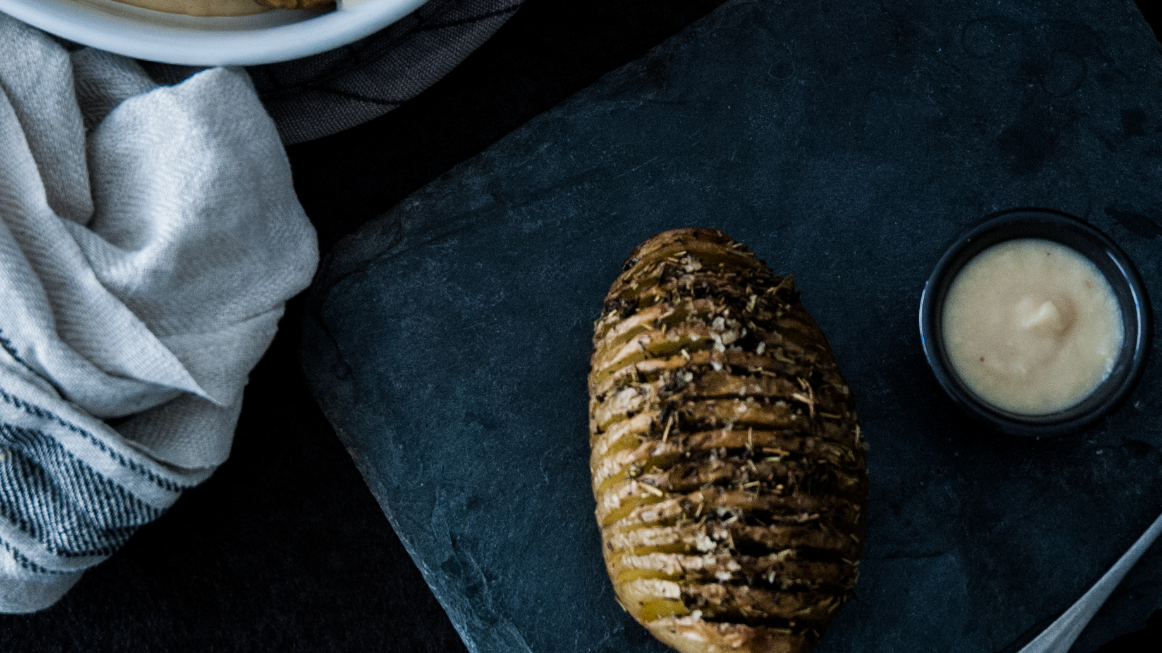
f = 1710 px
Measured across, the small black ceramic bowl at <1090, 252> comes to 55 millimetres.
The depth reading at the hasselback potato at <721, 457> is 371 millimetres.
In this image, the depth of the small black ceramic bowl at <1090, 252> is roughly 411 millimetres.
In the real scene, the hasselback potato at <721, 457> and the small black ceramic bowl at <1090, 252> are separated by 113 millimetres, point to point.
